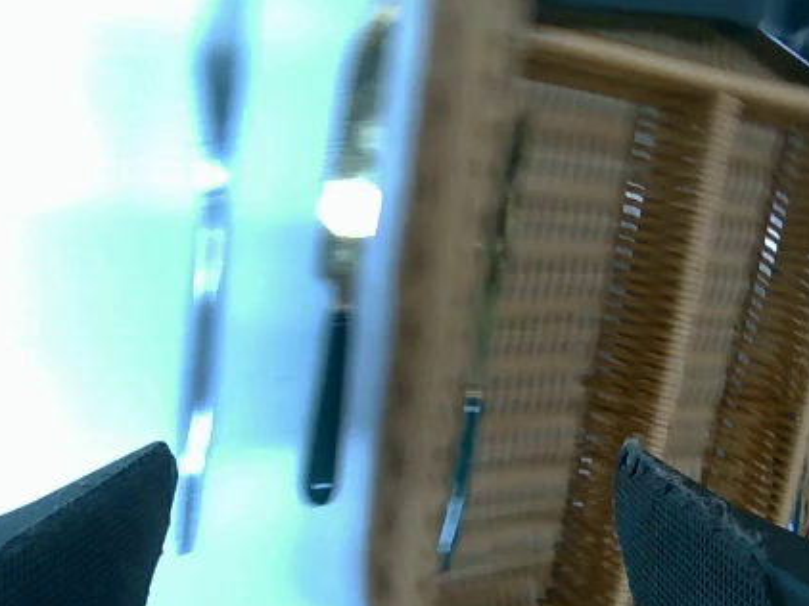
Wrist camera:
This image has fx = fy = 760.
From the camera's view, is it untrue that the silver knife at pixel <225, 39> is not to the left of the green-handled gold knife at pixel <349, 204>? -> yes
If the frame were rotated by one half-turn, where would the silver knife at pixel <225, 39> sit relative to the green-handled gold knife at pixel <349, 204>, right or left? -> right
